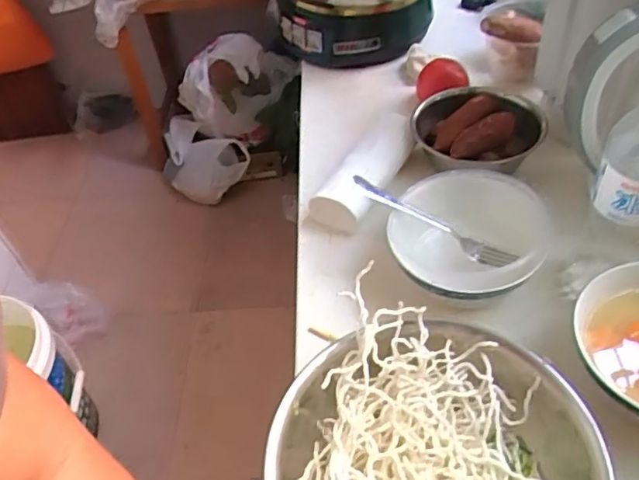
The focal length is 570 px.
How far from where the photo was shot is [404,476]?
1.365 ft

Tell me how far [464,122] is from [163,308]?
4.152ft

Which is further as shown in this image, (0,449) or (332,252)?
(332,252)

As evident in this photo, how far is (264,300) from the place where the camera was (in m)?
1.626

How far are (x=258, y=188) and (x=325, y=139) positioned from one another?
1.405 meters

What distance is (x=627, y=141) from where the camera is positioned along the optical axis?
18.47 inches

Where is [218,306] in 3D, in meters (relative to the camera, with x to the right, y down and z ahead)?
(-0.294, 0.193, 1.656)

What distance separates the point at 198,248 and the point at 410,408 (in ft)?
4.884

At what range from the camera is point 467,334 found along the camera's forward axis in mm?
491

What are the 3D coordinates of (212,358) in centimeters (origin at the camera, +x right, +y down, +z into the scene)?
(-28.7, 31.6, 152.3)

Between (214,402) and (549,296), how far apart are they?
103.2 centimetres

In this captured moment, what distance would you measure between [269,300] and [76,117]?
136.4 cm

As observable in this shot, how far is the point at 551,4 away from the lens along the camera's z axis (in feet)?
2.009

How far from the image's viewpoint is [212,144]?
1.964 m

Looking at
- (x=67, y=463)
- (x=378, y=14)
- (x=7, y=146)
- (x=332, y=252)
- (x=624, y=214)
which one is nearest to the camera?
(x=67, y=463)

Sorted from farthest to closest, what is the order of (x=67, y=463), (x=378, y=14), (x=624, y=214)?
(x=378, y=14) → (x=624, y=214) → (x=67, y=463)

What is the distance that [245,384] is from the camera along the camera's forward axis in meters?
1.431

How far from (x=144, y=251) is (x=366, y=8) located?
1.341m

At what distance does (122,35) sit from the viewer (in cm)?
191.8

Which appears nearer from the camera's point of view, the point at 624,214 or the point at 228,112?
the point at 624,214

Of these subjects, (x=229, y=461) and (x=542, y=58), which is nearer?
(x=542, y=58)

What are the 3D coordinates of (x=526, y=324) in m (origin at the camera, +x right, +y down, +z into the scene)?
(0.202, 0.082, 0.555)

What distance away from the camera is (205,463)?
1.292 meters
